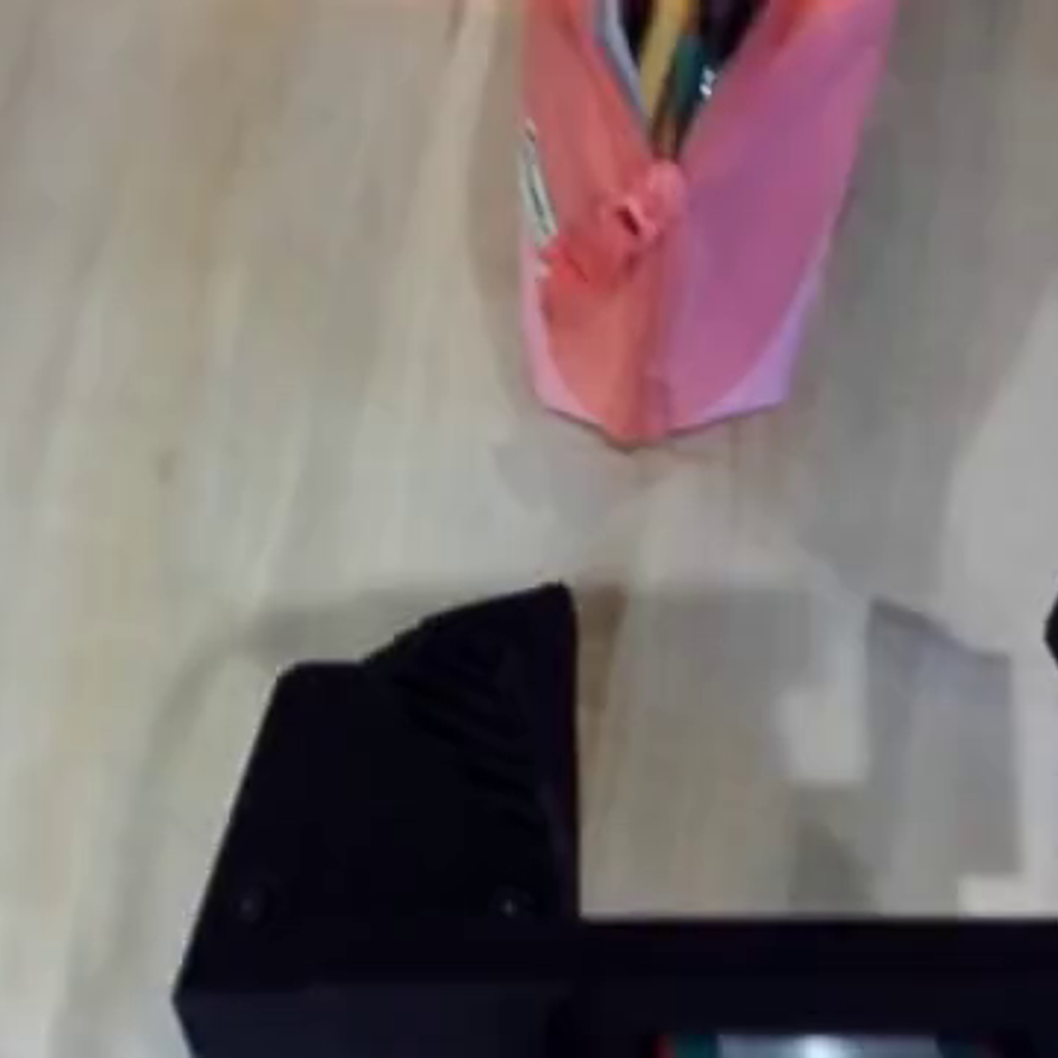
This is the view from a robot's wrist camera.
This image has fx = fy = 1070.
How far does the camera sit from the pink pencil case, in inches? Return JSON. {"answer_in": 10.1}
